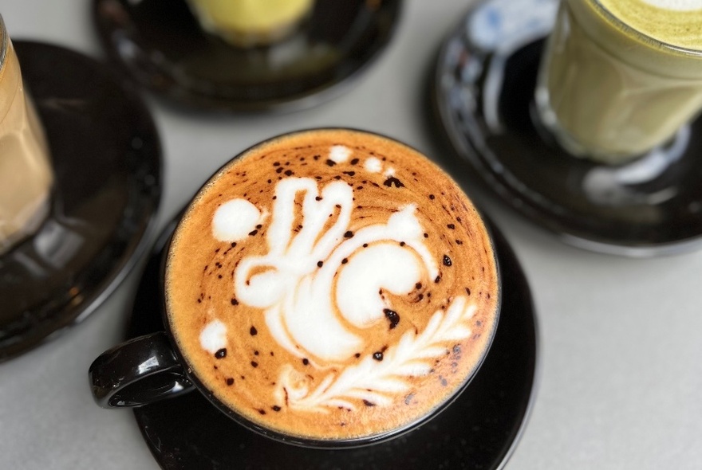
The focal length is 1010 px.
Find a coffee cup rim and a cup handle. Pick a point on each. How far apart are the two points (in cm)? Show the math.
Coffee cup rim: pixel (297, 437), depth ≈ 28.4 cm
Cup handle: pixel (138, 373), depth ≈ 28.8 cm
Offset in the image plane ≈ 4.9 cm
Depth offset = 28.8 - 28.4 = 0.4 cm
Straight-line distance = √(offset in the image plane² + depth offset²) = √(4.9² + 0.4²) = 4.9 cm
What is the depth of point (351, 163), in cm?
31.5
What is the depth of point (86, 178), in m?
0.376
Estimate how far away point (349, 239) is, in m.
0.303
